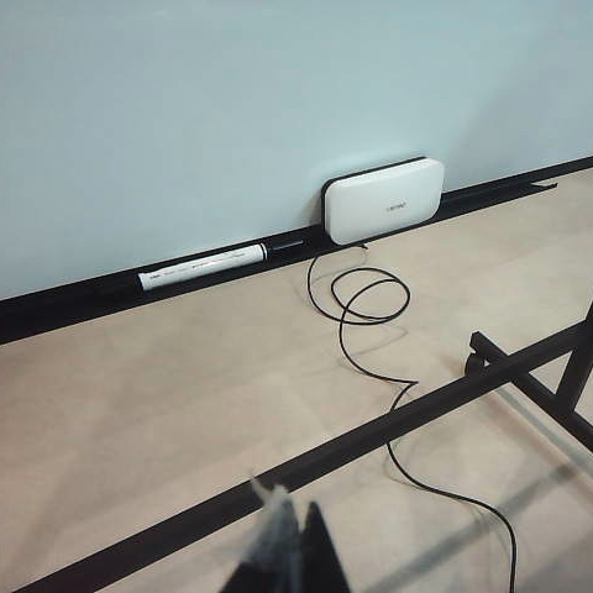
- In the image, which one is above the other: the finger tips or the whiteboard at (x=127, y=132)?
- In the image, the whiteboard at (x=127, y=132) is above the finger tips.
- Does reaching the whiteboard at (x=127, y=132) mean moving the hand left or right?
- Left for the whiteboard at (x=127, y=132).
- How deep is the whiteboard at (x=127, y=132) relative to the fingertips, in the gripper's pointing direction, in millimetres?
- Estimated 336 millimetres.
